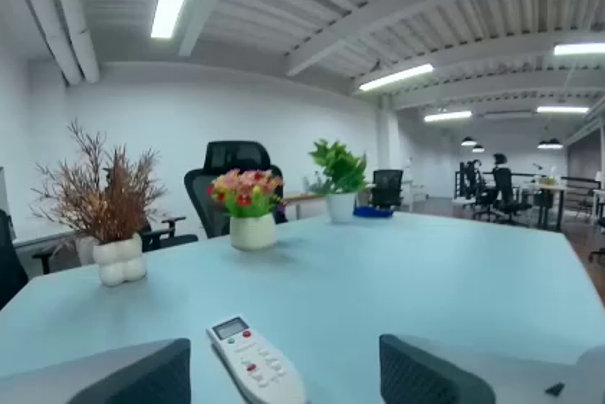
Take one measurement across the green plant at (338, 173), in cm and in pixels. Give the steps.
Physical size ≈ 19.1 cm
Opposite edges: (338, 141), (338, 191)
Size in the image = 191 - 141 = 50 px
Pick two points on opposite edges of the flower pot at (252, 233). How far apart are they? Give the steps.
Physical size ≈ 12.6 cm
Opposite edges: (230, 235), (274, 230)
Size in the image = √((274 - 230)² + (235 - 230)²) = 44 px
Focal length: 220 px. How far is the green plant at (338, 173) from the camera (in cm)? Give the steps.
Depth = focal length × physical size / size in the image = 220 × 19.1 / 50 = 84.0 cm
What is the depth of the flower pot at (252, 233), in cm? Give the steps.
Depth = focal length × physical size / size in the image = 220 × 12.6 / 44 = 63.0 cm
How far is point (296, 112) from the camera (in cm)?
364.9
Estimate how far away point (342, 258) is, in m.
0.476
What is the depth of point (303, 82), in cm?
362.3
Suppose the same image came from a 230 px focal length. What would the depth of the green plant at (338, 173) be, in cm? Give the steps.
Depth = focal length × physical size / size in the image = 230 × 19.1 / 50 = 87.9 cm
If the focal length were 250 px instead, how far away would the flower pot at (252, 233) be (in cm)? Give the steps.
Depth = focal length × physical size / size in the image = 250 × 12.6 / 44 = 71.6 cm
